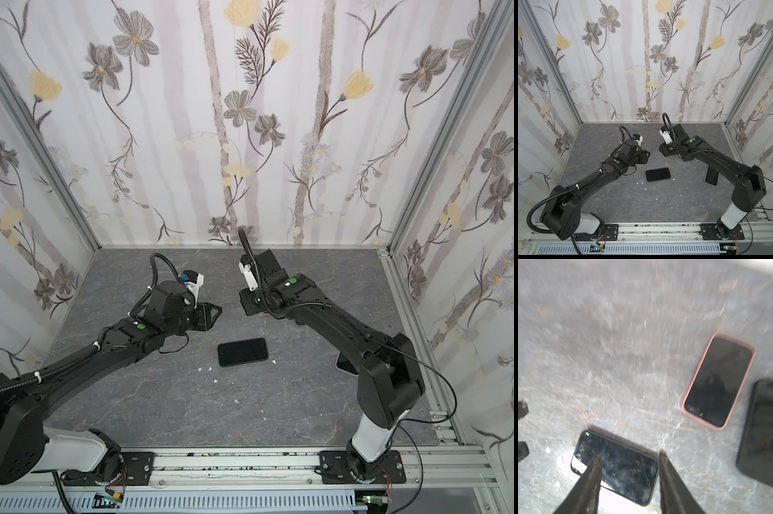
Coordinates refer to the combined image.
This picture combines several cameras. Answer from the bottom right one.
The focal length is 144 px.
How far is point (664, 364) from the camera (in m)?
0.28
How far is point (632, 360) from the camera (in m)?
0.29
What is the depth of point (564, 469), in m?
0.27
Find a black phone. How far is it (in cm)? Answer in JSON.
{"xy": [772, 433], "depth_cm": 22.5}
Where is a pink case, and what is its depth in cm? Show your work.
Pixel: (720, 380)
Endpoints: (701, 421), (735, 339)
Apparent size = sqrt((735 - 701)^2 + (421 - 339)^2) = 89 px
Real size: about 15.2 cm
Distance = focal length * real size / apparent size = 144 * 15.2 / 89 = 24.6 cm
